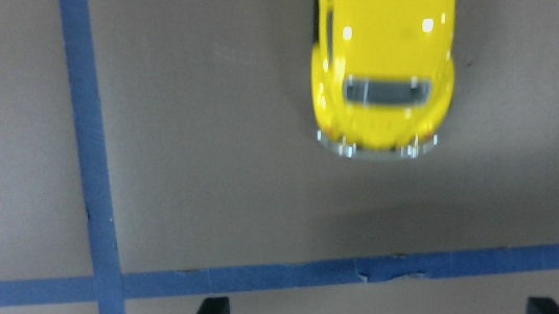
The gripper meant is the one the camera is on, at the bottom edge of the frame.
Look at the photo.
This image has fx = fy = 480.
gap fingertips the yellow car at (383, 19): 4 in
